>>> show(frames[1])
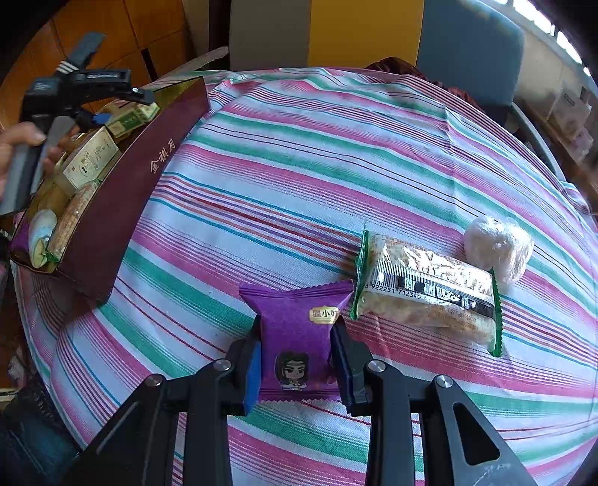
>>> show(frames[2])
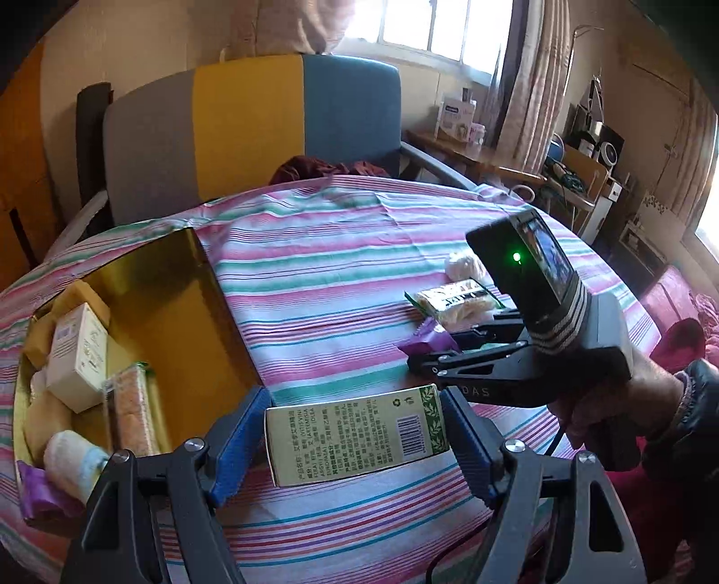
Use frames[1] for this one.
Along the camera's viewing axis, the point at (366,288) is 0.111 metres out.
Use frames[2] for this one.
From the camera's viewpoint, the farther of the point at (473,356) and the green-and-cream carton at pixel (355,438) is the point at (473,356).
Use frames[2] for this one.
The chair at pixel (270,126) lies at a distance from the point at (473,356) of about 0.922 metres.
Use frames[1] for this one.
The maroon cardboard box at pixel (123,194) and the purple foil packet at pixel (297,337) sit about 0.163 metres from each other.
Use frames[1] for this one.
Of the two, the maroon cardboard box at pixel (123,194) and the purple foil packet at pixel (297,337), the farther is the maroon cardboard box.
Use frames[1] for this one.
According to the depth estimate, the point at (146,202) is 0.165 metres from the camera.
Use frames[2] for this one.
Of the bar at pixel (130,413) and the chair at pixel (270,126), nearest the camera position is the bar.
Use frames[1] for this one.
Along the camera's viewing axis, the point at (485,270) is 0.113 metres out.
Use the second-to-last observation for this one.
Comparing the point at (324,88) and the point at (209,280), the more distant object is the point at (324,88).
